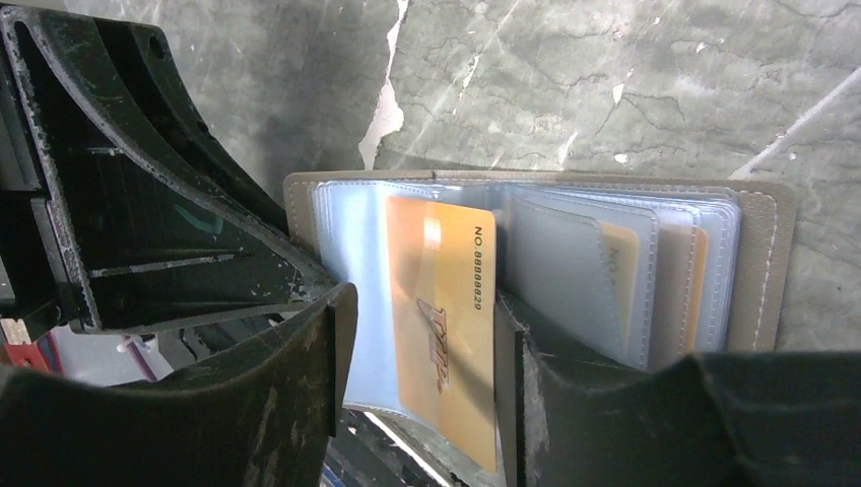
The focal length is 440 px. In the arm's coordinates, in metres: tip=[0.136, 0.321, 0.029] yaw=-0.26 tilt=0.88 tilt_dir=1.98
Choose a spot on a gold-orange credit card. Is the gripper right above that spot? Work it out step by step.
Gold-orange credit card: pixel (441, 233)
Spot straight below the gripper: (427, 293)
Error right in the picture: about 0.006 m
Error up in the picture: about 0.022 m
Picture right, in the arm's axes = (cos(yaw), sin(yaw)) = (cos(-0.26), sin(-0.26)) = (0.966, -0.257)
Picture up, in the arm's axes = (-sin(yaw), cos(yaw)) = (0.257, 0.966)
Move = error right * picture right + error up * picture up = 0.006 * (0.966, -0.257) + 0.022 * (0.257, 0.966) = (0.011, 0.020) m
New position = tip + move = (0.136, 0.321) + (0.011, 0.020) = (0.147, 0.341) m
Length of the move = sqrt(0.011^2 + 0.020^2) = 0.023 m
Lined up (within 0.02 m)? 0.023 >= 0.02, so no
